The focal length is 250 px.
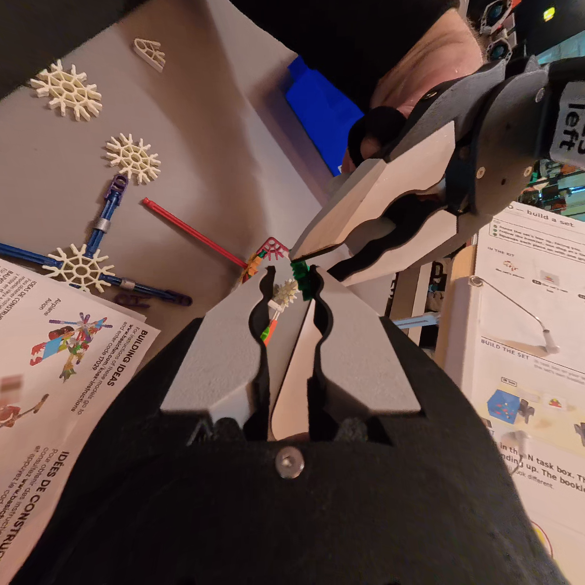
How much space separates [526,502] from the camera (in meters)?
0.184

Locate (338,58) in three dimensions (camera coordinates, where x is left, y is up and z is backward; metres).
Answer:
(-0.038, 0.194, -0.203)

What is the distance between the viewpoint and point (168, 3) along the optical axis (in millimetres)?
230

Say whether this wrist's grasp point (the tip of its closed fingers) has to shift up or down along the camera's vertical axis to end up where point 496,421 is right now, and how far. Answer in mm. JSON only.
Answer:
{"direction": "down", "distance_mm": 124}

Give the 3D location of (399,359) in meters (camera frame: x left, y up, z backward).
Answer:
(-0.034, -0.021, -0.077)

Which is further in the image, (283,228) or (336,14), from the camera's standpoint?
(283,228)

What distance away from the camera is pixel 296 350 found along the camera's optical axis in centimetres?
31.2

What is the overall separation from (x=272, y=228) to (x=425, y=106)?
0.206 metres

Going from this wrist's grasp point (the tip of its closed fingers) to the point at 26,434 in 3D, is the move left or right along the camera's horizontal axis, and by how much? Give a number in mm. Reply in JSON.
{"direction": "left", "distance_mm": 150}

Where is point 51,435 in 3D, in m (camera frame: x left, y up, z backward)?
(0.141, -0.084, -0.144)

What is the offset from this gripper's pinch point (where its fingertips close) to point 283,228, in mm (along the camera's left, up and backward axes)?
(12, 67, -161)

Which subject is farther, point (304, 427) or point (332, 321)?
point (304, 427)

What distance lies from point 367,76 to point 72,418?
325 millimetres

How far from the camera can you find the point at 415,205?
0.154 meters

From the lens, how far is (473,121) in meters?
0.123

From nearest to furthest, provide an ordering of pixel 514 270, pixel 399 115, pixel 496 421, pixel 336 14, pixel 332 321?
1. pixel 332 321
2. pixel 399 115
3. pixel 336 14
4. pixel 496 421
5. pixel 514 270

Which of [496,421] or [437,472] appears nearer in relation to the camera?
[437,472]

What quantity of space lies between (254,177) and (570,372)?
14.53 inches

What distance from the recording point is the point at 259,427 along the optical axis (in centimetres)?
26.8

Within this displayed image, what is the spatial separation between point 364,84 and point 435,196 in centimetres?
12.4

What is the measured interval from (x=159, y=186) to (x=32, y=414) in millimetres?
183

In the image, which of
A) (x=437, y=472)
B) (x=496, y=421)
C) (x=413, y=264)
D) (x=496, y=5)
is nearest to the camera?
(x=437, y=472)

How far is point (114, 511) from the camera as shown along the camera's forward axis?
0.043 meters

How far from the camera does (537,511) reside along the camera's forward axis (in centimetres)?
18.2

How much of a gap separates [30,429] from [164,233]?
156 mm

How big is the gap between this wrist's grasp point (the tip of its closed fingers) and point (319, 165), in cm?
28.1

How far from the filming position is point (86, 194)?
18.2 cm
